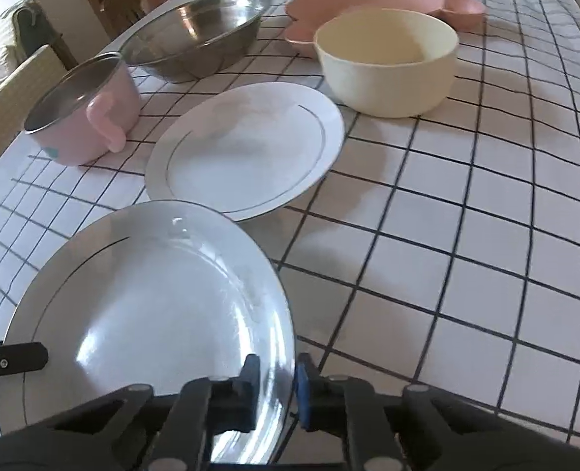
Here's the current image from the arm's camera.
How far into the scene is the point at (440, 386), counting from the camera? About 16.5 cm
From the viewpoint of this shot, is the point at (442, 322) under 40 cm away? Yes
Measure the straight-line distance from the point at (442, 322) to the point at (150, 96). About 38.4 cm
